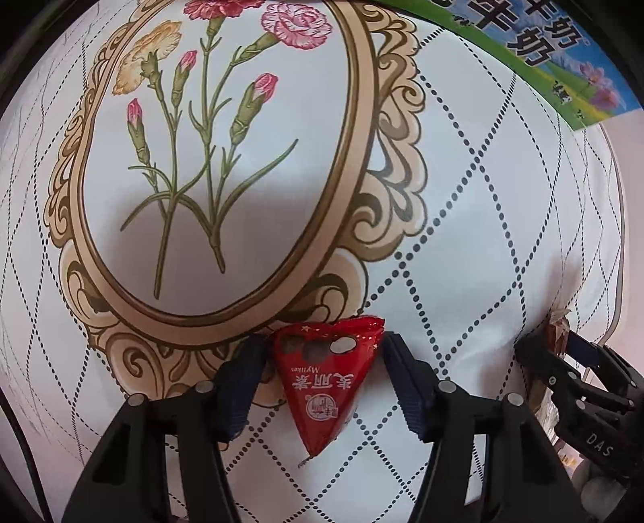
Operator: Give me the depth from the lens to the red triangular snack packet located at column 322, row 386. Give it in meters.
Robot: ~0.084 m
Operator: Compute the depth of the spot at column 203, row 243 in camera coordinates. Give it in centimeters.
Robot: ~8.6 cm
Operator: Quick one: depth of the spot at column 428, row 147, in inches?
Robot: ~3.5 in
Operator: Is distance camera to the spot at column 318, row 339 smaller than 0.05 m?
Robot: no
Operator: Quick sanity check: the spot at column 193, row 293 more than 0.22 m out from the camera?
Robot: no
